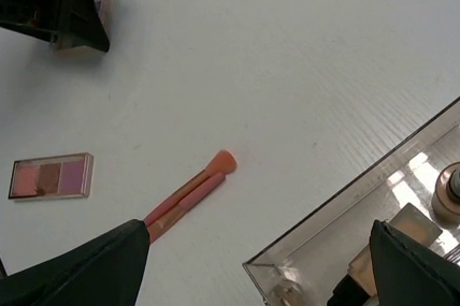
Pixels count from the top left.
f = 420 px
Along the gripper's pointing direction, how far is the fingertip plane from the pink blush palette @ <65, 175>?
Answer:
20.8 centimeters
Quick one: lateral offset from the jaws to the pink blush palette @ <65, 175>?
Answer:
22.2 centimeters left
